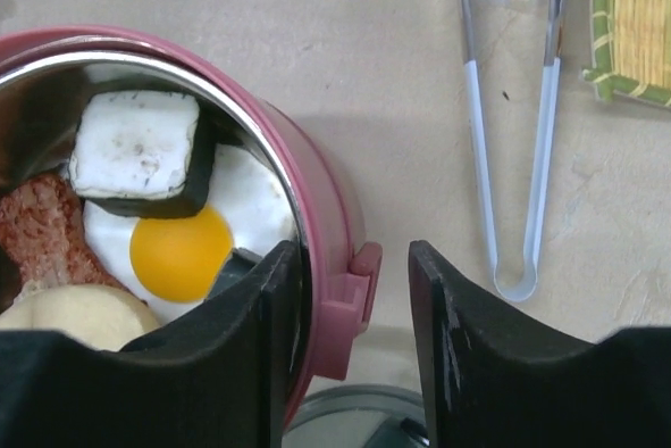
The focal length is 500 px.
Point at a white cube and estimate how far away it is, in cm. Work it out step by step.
Location: (137, 144)
Opposite edges: (75, 143), (192, 145)
Apparent size = √((192 − 75)² + (145 − 143)²) = 117 px
True size ≈ 4.0 cm
Distance = focal length × true size ÷ apparent size = 500 × 4.0 ÷ 117 = 17.1 cm
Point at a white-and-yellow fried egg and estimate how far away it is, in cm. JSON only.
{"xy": [176, 250], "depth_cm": 18.1}
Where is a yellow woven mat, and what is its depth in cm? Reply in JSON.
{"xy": [664, 15], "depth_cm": 27.0}
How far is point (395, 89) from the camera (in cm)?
29.2
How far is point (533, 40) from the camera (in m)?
0.285
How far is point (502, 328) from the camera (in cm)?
8.7
